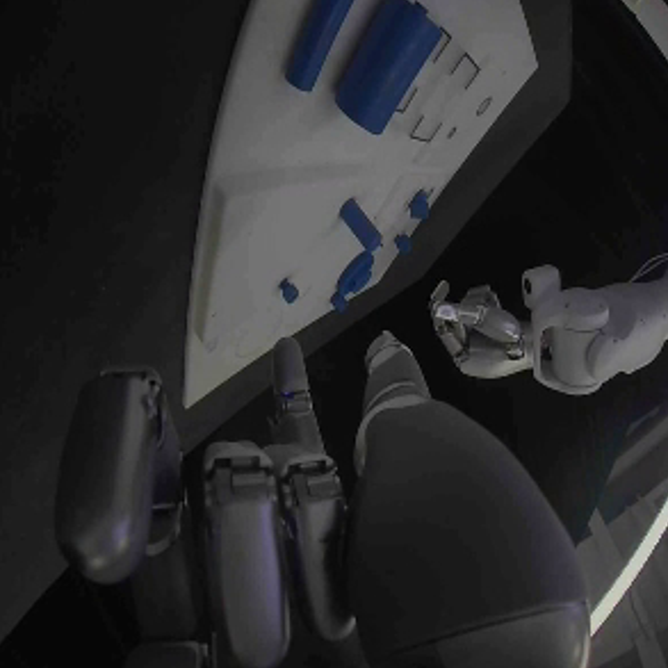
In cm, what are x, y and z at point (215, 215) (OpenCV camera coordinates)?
(-6.5, -5.4, 16.2)

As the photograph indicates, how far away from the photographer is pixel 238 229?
0.174 m

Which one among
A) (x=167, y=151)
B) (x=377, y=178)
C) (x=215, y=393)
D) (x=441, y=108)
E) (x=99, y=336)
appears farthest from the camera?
(x=215, y=393)

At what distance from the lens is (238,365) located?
34.7 cm

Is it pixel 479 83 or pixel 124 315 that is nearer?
pixel 124 315

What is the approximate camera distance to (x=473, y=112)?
28.6 cm

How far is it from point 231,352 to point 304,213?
0.151 metres

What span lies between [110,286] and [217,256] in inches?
2.47

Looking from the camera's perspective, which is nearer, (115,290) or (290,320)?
(115,290)

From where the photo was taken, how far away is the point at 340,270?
0.382 meters

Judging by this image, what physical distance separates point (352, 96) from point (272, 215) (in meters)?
0.074

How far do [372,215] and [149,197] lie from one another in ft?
0.790

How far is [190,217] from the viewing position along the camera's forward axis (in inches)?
6.63

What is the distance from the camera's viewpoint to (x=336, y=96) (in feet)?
0.533

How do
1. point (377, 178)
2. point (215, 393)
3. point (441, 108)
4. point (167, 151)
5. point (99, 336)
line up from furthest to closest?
point (215, 393) > point (377, 178) > point (441, 108) > point (99, 336) > point (167, 151)

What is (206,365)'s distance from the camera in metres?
0.285

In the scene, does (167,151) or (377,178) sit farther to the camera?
(377,178)

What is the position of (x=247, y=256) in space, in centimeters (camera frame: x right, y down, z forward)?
(-5.6, -4.2, 19.8)

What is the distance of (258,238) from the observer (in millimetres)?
195

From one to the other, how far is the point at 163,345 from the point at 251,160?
5.12 inches

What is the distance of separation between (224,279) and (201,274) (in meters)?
0.015

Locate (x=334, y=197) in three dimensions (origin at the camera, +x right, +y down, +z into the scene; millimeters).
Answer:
(-1, -83, 229)

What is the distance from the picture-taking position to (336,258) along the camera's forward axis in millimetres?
332
